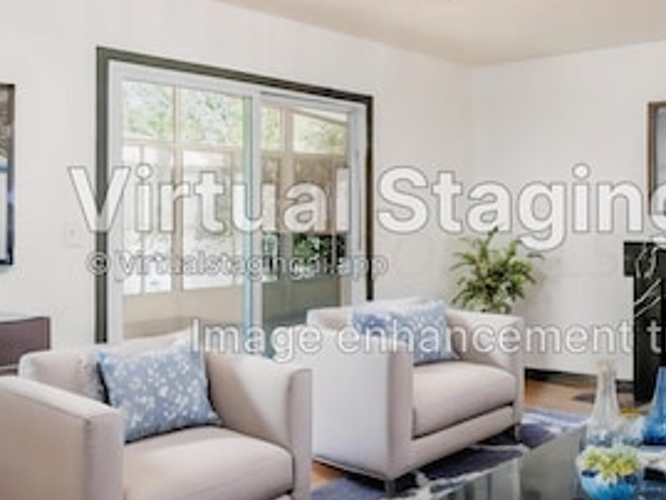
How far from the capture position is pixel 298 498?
3077mm

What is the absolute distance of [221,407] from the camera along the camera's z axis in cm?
331

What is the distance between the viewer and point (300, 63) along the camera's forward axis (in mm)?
5030

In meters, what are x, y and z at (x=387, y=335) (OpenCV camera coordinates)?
(0.30, 0.45, 4.03)

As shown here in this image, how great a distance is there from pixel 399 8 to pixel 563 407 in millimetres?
2790

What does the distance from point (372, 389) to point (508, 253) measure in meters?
2.49

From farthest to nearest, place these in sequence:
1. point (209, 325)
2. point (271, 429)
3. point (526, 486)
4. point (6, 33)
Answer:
point (209, 325)
point (6, 33)
point (271, 429)
point (526, 486)

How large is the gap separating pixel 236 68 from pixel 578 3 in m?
2.05

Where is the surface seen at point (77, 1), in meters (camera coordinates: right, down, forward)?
(-1.23, -1.23, 4.08)

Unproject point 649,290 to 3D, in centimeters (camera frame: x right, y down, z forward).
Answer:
(224, 29, 511)

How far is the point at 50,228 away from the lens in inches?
158

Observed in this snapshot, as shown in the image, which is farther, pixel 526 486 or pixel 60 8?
pixel 60 8

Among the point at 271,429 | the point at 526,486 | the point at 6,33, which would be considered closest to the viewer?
the point at 526,486

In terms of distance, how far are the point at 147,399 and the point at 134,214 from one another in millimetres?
1529

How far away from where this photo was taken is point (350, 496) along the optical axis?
3515 mm

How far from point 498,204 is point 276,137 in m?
2.05

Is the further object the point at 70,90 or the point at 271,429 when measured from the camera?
the point at 70,90

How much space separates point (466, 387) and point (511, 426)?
603mm

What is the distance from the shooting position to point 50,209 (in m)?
4.01

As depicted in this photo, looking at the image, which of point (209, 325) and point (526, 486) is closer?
point (526, 486)

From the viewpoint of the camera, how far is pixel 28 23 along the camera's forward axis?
154 inches

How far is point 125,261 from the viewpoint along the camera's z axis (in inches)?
169

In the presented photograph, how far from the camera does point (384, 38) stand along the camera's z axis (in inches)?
211
